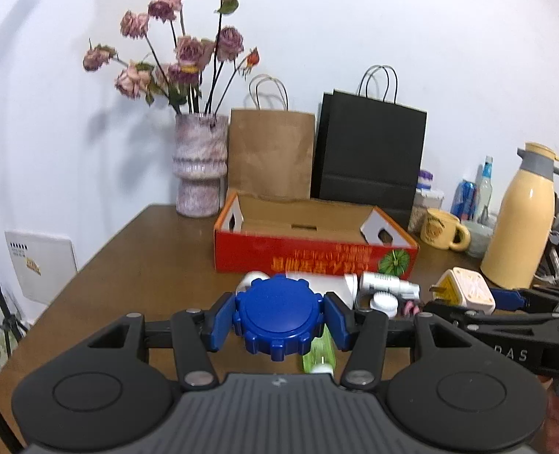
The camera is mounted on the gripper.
The spot at (188,271) further away than the spot at (242,391)?

Yep

what depth is the spot at (453,170) at

I'd estimate 29.5 inches.

Estimate depth: the spot at (71,222).

Approximately 28.6 inches.

Tell me how far into the scene the spot at (452,34) sits, measured from the camera.

22.8 inches.

Work out how far the spot at (453,170) is from the spot at (364,18).

The distance is about 21.4 inches.

Measure the straight-line distance from the spot at (71,222) to the spot at (452,34).

My estimate is 54.9 inches.

